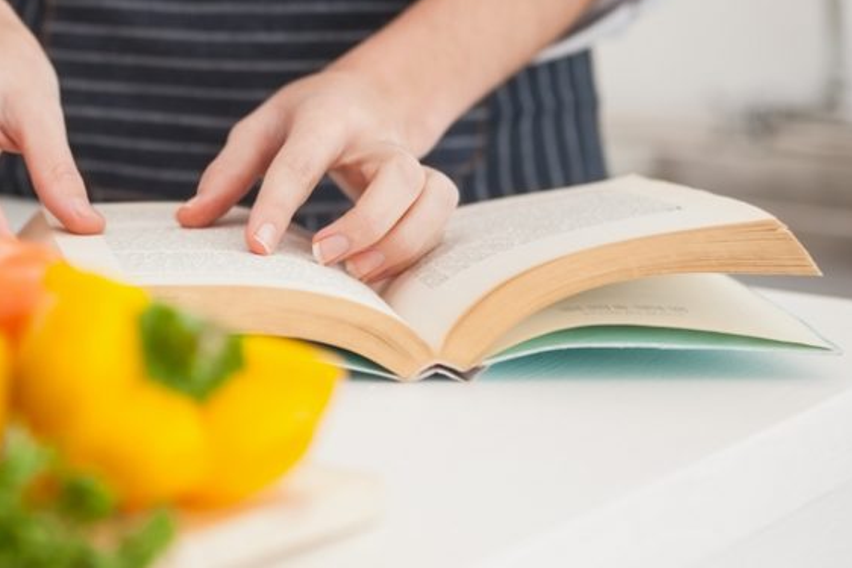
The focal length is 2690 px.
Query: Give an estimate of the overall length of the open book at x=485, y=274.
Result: 34.5 cm
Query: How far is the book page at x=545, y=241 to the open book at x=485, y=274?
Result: 4.2 cm
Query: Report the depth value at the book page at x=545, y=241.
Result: 120.6 cm
